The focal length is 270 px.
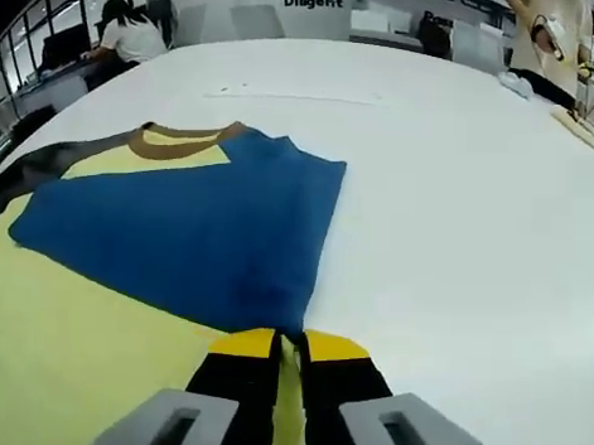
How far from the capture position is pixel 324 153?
0.235 metres

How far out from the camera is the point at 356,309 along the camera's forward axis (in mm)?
134

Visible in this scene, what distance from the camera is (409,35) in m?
1.542

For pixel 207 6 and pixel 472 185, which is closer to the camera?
pixel 472 185

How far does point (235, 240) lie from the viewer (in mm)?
154

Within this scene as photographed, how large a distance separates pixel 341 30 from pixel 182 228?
2524 mm

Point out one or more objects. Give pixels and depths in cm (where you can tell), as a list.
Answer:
- collar (180, 141): 24.4 cm
- blue fabric (193, 233): 15.7 cm
- dark sleeve (29, 177)
- bare white worktop (471, 208): 18.6 cm

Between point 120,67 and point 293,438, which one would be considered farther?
point 120,67

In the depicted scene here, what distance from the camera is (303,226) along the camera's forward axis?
160 millimetres

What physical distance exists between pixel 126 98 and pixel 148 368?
49.4 cm

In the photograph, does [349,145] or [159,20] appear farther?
[159,20]

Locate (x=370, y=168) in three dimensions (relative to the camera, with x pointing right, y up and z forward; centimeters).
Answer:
(6.3, 4.6, 22.0)

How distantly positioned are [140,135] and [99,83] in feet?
6.100

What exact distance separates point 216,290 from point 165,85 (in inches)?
18.44

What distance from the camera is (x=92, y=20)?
6.497 ft

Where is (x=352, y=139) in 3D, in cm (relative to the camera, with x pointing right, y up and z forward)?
(5.6, 8.3, 25.4)

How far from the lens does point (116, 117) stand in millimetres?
328

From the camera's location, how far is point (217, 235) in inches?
6.16
